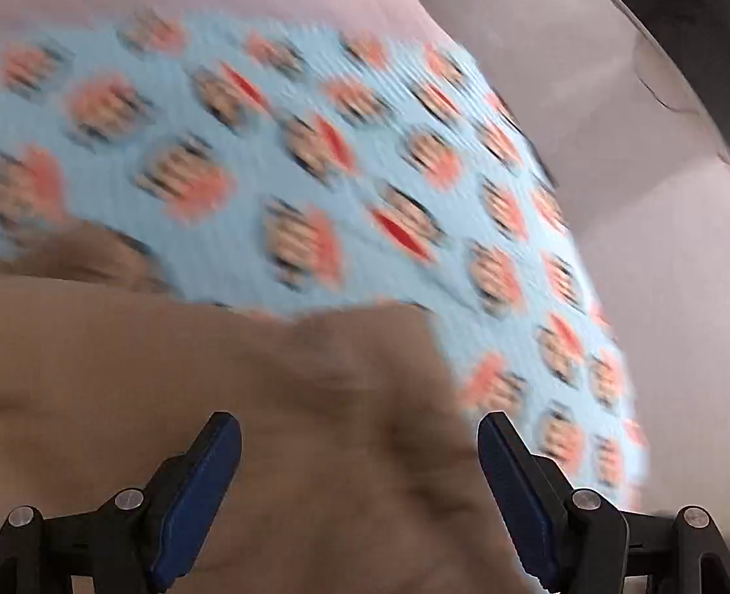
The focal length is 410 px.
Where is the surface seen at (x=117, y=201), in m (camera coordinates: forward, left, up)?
(0.274, 0.196, 0.078)

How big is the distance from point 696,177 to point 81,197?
4.401 ft

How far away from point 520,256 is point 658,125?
2.957ft

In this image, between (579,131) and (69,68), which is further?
(579,131)

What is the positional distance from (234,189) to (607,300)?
1193mm

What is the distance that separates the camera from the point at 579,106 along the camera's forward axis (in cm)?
106.1

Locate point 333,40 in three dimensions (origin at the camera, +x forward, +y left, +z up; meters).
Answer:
(0.478, 0.042, 0.353)

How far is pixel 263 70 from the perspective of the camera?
39.4cm

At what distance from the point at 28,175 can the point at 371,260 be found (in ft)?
1.061

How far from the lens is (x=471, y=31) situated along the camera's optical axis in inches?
49.83

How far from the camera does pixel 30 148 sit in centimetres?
23.8

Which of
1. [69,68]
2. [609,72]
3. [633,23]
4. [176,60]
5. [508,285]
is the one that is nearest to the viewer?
[69,68]

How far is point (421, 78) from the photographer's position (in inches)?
20.76

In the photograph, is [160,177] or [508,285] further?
[508,285]

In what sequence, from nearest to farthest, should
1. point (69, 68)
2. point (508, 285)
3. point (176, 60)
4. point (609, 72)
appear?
point (69, 68), point (176, 60), point (508, 285), point (609, 72)

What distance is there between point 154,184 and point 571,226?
47.81 inches

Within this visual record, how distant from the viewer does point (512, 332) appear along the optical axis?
1.434 ft

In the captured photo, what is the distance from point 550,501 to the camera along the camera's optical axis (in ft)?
0.238

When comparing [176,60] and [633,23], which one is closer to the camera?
[176,60]

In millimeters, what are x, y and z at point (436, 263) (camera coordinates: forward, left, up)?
(420, -75, 35)

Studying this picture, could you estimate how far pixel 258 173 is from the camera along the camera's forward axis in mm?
355

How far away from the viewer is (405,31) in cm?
57.1

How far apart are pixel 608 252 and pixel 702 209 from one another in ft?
1.137
